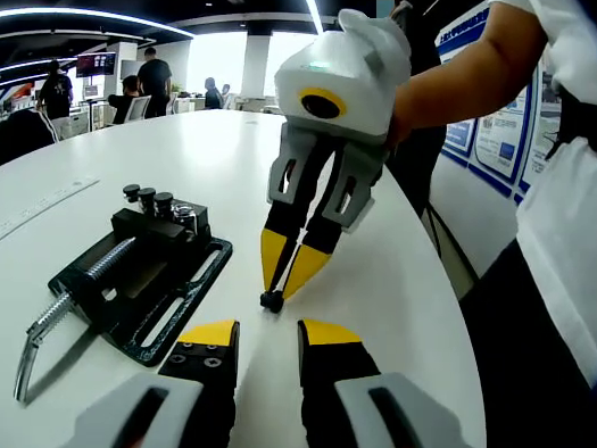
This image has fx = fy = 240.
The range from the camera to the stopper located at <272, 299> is 175mm.
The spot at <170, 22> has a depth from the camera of 3235mm.
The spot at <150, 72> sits 2167mm from the camera.
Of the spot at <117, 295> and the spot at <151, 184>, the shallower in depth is the spot at <117, 295>.
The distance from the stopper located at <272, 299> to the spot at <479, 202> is 2204mm.
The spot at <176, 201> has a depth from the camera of 220mm.
